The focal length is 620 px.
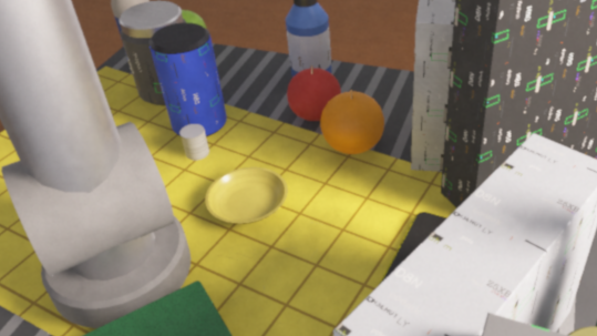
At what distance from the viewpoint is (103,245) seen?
0.512 metres

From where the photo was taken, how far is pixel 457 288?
34.4 cm

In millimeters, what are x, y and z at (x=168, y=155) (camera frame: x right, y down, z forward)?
(-148, -14, 729)

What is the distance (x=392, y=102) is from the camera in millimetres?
772

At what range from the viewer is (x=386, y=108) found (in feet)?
2.508

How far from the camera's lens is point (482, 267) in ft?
1.158

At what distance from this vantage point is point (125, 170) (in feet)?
1.636

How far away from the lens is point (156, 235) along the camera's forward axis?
0.583 metres

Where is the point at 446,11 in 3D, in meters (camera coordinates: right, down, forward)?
(0.139, -0.147, 0.567)

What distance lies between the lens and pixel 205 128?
0.737 metres

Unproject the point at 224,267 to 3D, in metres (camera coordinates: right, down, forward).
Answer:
(-0.069, 0.093, 0.591)

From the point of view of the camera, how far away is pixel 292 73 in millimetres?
831
